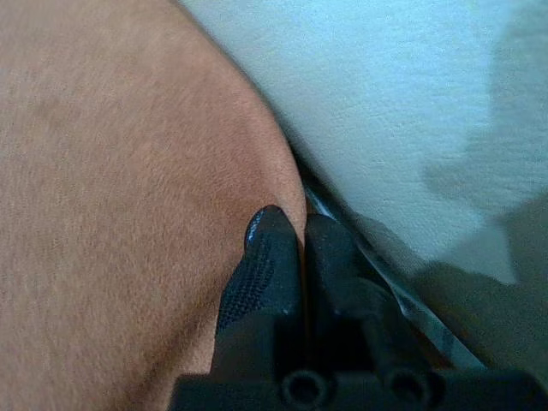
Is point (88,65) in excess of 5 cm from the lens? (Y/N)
Y.
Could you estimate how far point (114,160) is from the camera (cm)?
10.8 cm.
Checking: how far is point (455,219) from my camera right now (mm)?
92 mm.
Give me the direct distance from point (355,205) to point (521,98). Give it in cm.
5.5 cm.
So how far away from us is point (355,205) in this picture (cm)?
11.4 cm.
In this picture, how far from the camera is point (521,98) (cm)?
6.8 cm.
